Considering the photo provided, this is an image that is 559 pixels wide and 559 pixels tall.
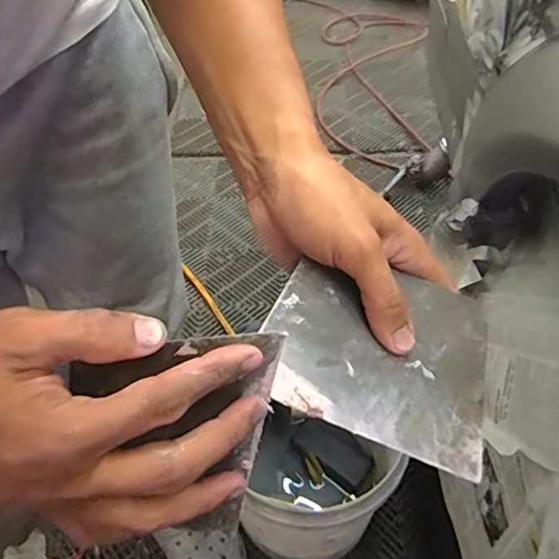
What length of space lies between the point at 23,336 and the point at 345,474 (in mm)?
831

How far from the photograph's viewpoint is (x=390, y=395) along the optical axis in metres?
0.305

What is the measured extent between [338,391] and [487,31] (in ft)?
1.787

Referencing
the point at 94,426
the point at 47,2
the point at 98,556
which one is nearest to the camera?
the point at 94,426

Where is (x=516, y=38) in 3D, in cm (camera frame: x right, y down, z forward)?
(25.8, -26.4, 60.0)

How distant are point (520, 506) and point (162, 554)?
635mm

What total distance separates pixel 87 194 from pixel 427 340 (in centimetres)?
38.2

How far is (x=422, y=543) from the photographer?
965 millimetres

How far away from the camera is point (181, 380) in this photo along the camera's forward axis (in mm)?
238

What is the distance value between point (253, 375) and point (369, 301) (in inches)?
3.06

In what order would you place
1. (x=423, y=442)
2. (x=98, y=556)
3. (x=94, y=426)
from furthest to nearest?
1. (x=98, y=556)
2. (x=423, y=442)
3. (x=94, y=426)

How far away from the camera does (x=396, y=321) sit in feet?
0.989

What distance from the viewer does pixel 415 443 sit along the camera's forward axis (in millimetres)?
300

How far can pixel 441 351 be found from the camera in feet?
1.050

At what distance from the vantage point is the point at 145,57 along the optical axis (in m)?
0.534

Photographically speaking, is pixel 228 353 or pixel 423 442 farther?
pixel 423 442

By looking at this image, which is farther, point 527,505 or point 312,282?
point 527,505

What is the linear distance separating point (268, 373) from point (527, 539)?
45.3cm

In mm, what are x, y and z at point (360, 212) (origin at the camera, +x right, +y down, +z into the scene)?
(44, -37, 296)

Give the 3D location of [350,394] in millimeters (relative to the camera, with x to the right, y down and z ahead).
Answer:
(38, 62, 298)

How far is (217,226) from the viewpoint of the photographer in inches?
59.31

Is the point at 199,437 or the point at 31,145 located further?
the point at 31,145

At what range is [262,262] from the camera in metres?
1.456
